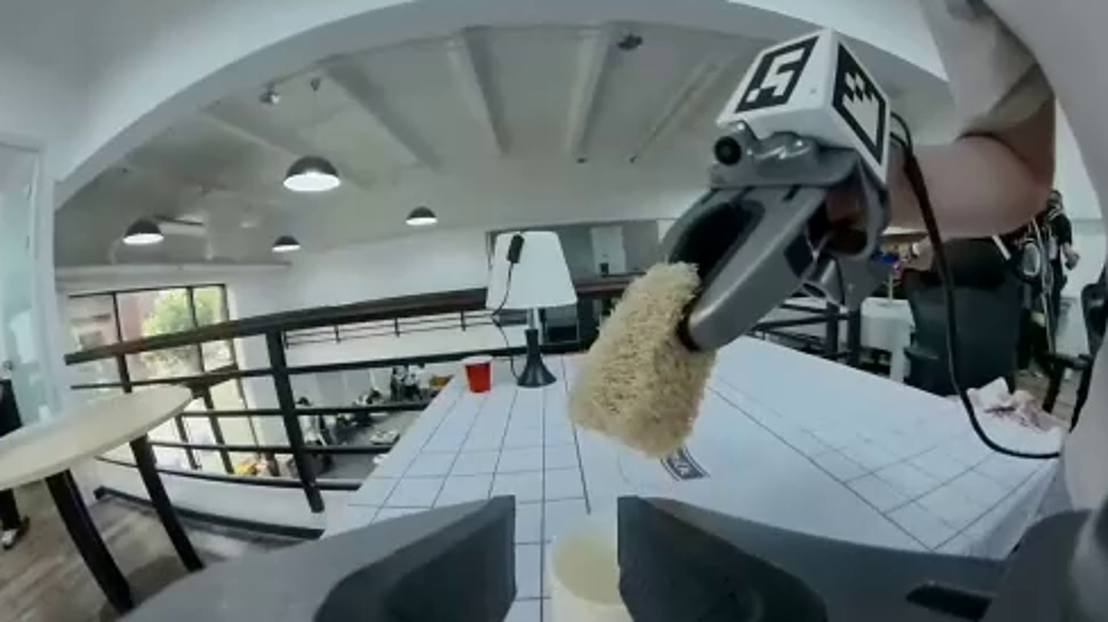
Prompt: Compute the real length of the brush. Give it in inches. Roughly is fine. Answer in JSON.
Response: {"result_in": 4}

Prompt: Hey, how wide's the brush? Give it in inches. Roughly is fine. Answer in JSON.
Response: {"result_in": 2}

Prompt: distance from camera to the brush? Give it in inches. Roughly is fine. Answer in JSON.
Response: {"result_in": 6}

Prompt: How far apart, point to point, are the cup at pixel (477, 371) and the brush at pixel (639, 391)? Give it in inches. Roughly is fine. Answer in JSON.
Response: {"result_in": 27}

